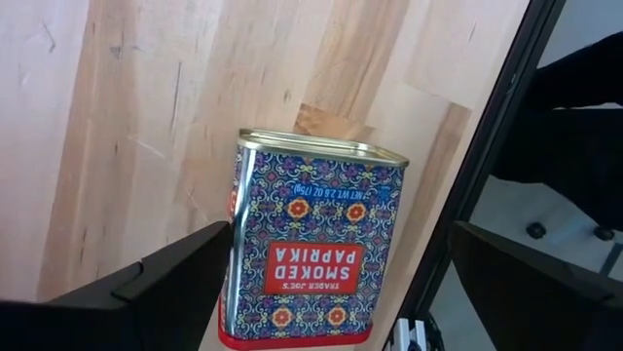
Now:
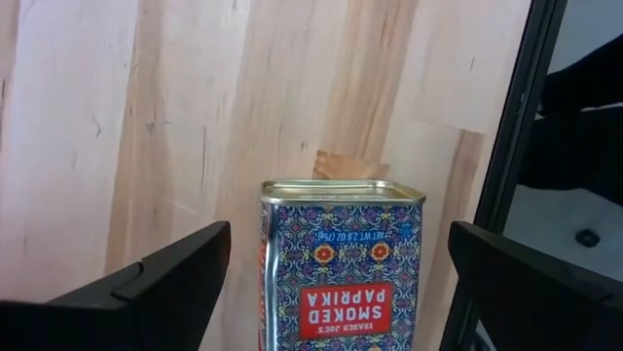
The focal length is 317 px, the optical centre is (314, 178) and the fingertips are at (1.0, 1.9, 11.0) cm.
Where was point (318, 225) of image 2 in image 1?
[296, 177]
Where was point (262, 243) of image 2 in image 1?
[233, 190]
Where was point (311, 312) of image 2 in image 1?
[278, 267]
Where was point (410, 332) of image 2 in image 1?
[374, 296]
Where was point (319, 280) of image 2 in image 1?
[290, 235]
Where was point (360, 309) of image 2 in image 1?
[328, 269]
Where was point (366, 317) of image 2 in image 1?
[333, 277]
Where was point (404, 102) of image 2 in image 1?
[397, 65]
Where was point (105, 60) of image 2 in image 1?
out of view
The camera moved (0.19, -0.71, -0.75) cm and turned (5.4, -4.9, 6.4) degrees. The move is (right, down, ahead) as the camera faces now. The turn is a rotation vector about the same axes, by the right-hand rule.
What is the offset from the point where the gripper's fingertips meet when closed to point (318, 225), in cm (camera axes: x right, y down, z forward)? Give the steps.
Match in image 1: (296, 177)
Lens distortion: small, but the parallax is too slight for a reliable depth
Estimated depth ≈ 11.6 cm
Right of the camera = (x - centre x) * depth / focal length = (318 - 314) * 11.6 / 317 = 0.1 cm
Down from the camera = (y - centre y) * depth / focal length = (225 - 178) * 11.6 / 317 = 1.7 cm
From the fingertips = (right, down, depth) - fingertips = (0.1, 1.7, 11.6) - (1.0, 1.9, 11.0) = (-0.9, -0.2, 0.6) cm
Is that point where the fingertips would close? maybe
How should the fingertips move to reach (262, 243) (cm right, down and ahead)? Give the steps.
Match in image 1: (233, 190)
Lens distortion: small
With the camera's turn undone = (233, 190) rotated by (-5.4, 4.9, -6.4) degrees = (264, 227)
Parallax in y = 227 - 243 = -16 px
Pixels from centre = 227 - 178 = 49 px
Depth = (focal length * move down - pixels from centre * move ahead) / parallax = (317 * (-0.71) - 49 * (-0.75)) / (-16) = (-225.07 - (-36.75)) / (-16) = -188.32 / (-16) = 11.8 cm
Right of the camera = (x - centre x) * depth / focal length = (262 - 314) * 11.8 / 317 = -1.9 cm
Down from the camera = (y - centre y) * depth / focal length = (243 - 178) * 11.8 / 317 = 2.4 cm
From the fingertips = (right, down, depth) - fingertips = (-1.9, 2.4, 11.8) - (1.0, 1.9, 11.0) = (-2.9, 0.5, 0.8) cm
Is that point where the fingertips would close? maybe
